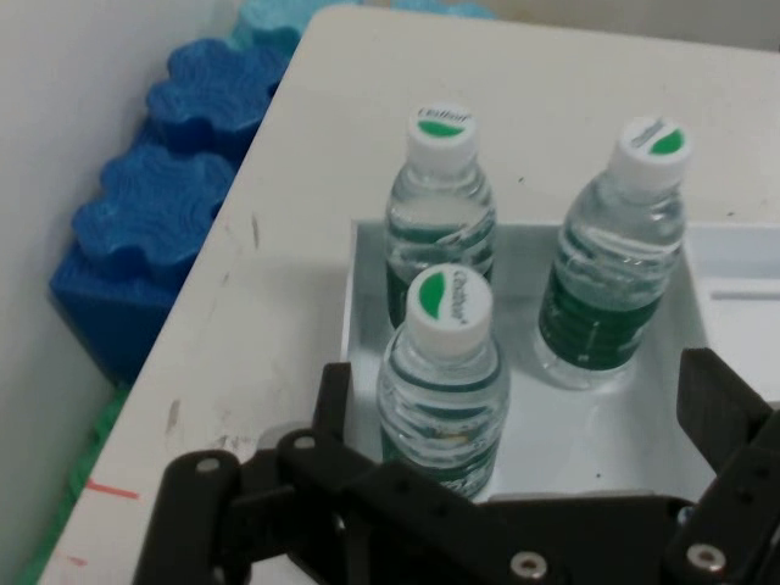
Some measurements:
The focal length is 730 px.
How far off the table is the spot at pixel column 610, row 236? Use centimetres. 14.3
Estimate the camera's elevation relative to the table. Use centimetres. 40.7
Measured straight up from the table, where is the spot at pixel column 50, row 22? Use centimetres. 8.3
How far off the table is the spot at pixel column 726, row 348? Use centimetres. 7.5
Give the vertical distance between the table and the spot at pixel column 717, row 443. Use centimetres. 25.3
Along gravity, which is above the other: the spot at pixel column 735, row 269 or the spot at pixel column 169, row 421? spot at pixel column 735, row 269
